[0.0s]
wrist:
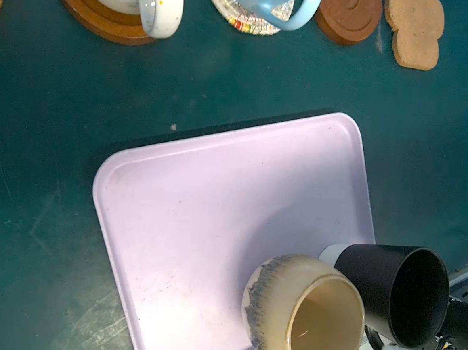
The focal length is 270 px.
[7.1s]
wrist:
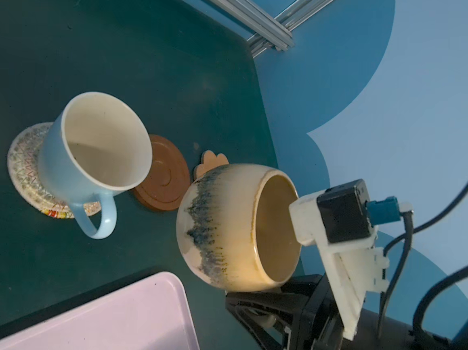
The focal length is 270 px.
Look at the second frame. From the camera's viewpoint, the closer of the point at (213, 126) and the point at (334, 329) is the point at (334, 329).
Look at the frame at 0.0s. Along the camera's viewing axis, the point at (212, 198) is 269 millimeters out.
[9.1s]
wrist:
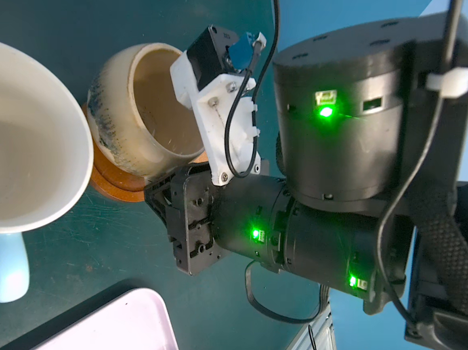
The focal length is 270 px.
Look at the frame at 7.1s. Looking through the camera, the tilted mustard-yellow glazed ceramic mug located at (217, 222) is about 190 millimeters away.
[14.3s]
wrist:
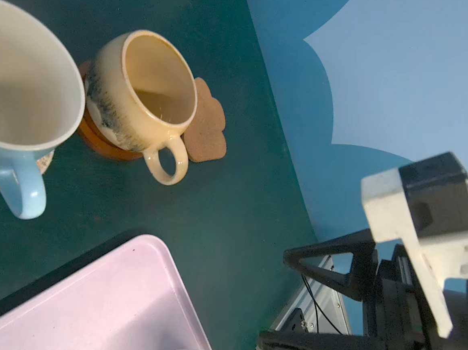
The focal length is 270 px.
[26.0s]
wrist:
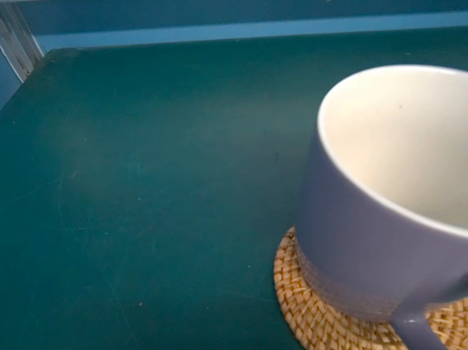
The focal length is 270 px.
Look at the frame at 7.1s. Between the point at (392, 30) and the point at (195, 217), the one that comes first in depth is the point at (195, 217).
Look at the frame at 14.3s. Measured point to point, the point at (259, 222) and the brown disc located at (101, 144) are 300 millimeters apart.
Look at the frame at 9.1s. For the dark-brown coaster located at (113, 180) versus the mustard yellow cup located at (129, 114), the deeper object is the dark-brown coaster.
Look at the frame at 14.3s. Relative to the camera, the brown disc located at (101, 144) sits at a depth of 293 millimeters.
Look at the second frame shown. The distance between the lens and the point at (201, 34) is 583 millimeters.
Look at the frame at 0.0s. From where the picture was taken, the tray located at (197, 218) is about 261 millimeters away.
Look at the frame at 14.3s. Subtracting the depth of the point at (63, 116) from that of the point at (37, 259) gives 40 millimeters.
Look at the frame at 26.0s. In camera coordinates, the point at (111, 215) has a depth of 196 millimeters.
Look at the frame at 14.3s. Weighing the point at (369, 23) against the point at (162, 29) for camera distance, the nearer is the point at (162, 29).
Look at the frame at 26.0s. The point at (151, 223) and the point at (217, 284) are 66 millimeters apart.
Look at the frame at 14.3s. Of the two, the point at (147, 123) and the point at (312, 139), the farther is the point at (312, 139).
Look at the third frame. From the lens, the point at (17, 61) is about 137 millimeters away.
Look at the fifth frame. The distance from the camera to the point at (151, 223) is 189 millimeters.
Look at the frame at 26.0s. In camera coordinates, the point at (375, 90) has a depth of 129 millimeters.
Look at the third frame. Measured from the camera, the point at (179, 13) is 378 millimeters away.
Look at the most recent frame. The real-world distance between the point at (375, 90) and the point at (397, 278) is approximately 78 millimeters.
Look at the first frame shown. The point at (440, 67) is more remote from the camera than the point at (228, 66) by 154 millimeters.
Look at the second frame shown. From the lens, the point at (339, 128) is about 660 millimeters away.
